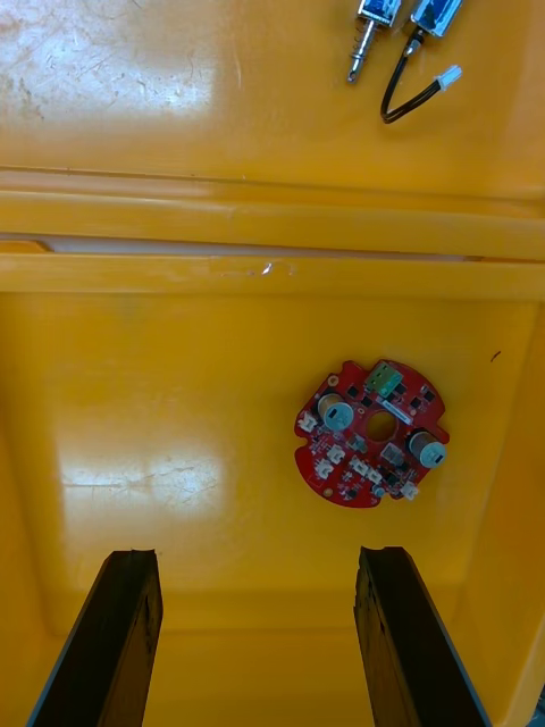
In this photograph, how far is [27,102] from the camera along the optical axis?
7.73 inches

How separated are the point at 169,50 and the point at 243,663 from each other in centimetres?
37.1

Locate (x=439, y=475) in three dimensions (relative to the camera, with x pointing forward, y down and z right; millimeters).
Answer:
(282, 78, 113)

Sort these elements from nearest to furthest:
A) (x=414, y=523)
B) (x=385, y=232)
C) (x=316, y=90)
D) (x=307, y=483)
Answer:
(x=385, y=232) < (x=316, y=90) < (x=307, y=483) < (x=414, y=523)

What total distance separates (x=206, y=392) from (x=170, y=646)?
20.3cm

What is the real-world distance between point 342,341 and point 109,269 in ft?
0.430

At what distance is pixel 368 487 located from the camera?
0.263m

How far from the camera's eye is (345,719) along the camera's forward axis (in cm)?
29.0

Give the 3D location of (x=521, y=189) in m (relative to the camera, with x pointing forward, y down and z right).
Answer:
(0.219, -0.081, 0.129)

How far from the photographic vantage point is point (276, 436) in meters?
0.264

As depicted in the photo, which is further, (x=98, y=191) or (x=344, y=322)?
(x=344, y=322)

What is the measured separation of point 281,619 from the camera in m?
0.324

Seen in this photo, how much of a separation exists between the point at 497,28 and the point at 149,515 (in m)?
0.314

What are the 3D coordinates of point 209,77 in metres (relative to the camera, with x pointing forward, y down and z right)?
(0.196, -0.122, -0.023)

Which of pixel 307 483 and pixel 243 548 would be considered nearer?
pixel 307 483

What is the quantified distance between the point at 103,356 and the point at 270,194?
0.398 ft

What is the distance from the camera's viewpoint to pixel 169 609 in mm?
315

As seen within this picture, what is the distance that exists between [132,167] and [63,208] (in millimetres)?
67

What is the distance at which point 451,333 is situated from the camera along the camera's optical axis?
0.806 feet

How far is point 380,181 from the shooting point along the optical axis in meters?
0.214

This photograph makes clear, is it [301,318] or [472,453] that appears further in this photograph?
[472,453]

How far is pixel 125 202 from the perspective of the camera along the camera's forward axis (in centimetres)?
15.3

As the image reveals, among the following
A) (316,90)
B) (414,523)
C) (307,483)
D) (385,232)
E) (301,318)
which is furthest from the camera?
(414,523)
